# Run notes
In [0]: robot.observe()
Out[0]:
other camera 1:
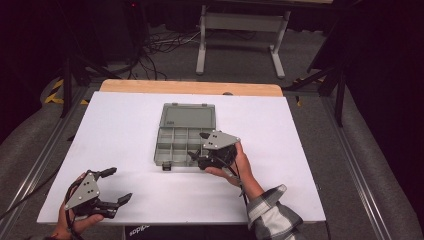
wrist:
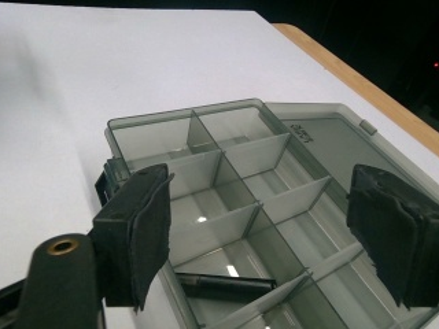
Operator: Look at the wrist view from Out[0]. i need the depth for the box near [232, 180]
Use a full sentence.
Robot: The camera sees the box near [232, 180] at a depth of 20.0 centimetres.
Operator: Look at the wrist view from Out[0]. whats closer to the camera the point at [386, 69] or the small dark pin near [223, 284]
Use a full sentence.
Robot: For the point at [386, 69] versus the small dark pin near [223, 284], closer to the camera is the small dark pin near [223, 284].
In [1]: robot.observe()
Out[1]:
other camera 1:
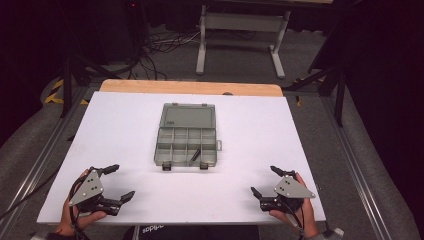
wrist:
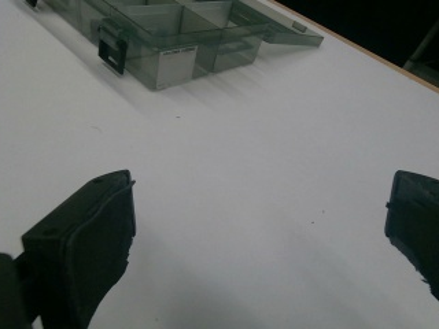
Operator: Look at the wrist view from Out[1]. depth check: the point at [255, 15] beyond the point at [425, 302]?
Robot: yes
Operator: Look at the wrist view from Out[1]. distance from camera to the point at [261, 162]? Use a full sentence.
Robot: The point at [261, 162] lies at roughly 19.6 centimetres from the camera.
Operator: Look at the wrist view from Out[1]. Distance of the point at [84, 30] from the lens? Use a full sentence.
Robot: Measured from the camera, the point at [84, 30] is 25.2 centimetres away.
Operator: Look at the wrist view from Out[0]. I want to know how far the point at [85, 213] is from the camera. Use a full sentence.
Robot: The picture puts the point at [85, 213] at a depth of 20.1 centimetres.
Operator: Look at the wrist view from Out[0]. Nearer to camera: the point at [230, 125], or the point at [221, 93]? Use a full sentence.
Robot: Looking at the point at [230, 125] and the point at [221, 93], the camera sits closer to the point at [230, 125].
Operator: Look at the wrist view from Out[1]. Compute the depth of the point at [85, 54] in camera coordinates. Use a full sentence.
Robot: Measured from the camera, the point at [85, 54] is 23.8 centimetres away.
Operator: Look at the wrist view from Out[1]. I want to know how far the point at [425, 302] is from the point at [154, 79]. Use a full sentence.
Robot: The 3D distance between the point at [425, 302] and the point at [154, 79] comes to 21.5 centimetres.
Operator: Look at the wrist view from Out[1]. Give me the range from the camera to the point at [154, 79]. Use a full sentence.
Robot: As far as I can tell, the point at [154, 79] is 21.5 centimetres from the camera.
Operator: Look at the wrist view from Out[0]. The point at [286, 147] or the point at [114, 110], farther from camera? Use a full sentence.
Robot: When the point at [286, 147] and the point at [114, 110] are compared by camera distance, the farther is the point at [114, 110].
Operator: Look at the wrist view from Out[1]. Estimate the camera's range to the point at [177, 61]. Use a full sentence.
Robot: The distance between the lens and the point at [177, 61] is 21.5 centimetres.
